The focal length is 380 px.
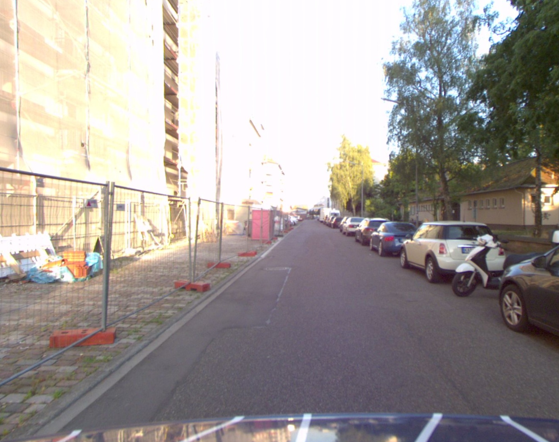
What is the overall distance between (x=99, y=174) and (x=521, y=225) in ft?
85.9

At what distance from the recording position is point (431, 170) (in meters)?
27.2

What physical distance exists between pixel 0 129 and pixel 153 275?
6.08 m

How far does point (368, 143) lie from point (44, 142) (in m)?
67.7

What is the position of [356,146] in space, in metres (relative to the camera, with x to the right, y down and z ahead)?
(14.76, -13.87, 71.03)

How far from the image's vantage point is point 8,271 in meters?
8.92

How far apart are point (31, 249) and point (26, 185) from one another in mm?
1606

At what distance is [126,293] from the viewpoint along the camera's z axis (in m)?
8.59

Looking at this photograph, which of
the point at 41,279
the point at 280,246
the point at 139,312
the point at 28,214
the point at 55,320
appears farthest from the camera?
the point at 280,246

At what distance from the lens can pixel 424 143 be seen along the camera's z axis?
22403 mm

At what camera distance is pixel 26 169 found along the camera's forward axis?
1261 cm

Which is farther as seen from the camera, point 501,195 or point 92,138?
point 501,195

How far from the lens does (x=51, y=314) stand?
22.8ft

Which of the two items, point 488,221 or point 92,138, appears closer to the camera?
point 92,138

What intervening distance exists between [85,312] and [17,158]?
7.66 m

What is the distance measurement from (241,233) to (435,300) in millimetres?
23826

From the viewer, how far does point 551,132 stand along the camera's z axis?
7741 mm

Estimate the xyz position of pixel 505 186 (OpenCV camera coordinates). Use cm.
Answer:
(1696, -255, 2742)

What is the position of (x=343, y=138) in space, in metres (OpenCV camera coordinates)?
(12.16, -15.16, 70.27)

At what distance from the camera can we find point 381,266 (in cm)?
1214

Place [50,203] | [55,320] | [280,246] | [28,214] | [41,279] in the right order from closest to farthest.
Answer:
[55,320], [41,279], [50,203], [28,214], [280,246]

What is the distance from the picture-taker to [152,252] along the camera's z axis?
53.3ft

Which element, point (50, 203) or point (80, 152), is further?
point (80, 152)
